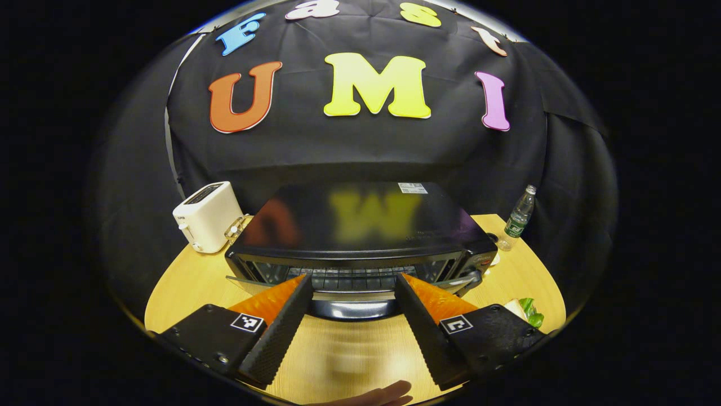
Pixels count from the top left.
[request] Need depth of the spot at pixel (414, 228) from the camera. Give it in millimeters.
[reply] 190
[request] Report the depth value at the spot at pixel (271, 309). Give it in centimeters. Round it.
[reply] 8
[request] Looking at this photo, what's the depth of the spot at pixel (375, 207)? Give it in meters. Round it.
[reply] 0.23
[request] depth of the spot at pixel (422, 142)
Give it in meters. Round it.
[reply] 0.48
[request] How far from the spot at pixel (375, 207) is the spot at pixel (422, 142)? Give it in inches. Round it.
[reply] 15
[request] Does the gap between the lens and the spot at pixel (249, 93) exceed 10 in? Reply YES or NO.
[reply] YES
